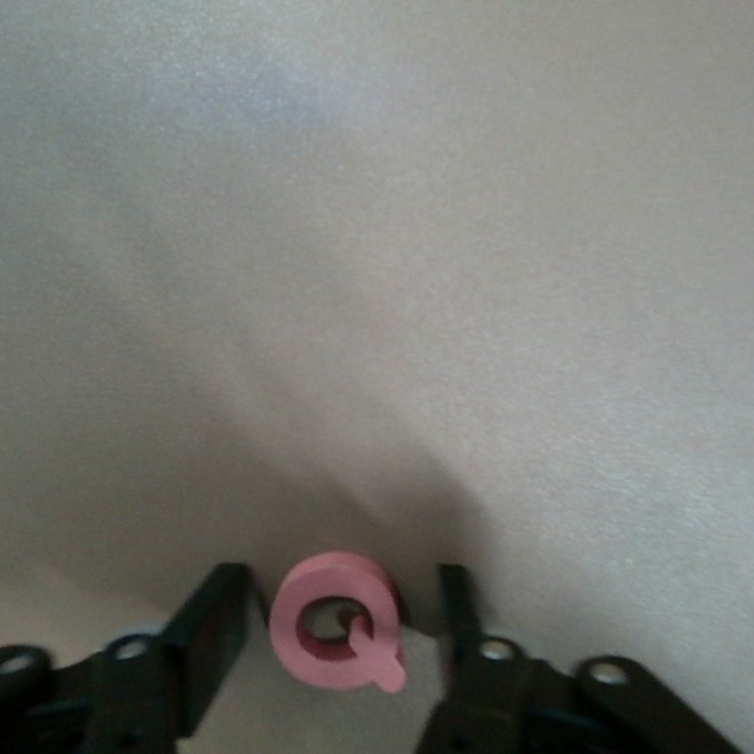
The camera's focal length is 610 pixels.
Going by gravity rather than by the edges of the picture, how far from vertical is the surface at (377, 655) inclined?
Approximately 76°.
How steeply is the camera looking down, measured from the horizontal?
Approximately 83°.
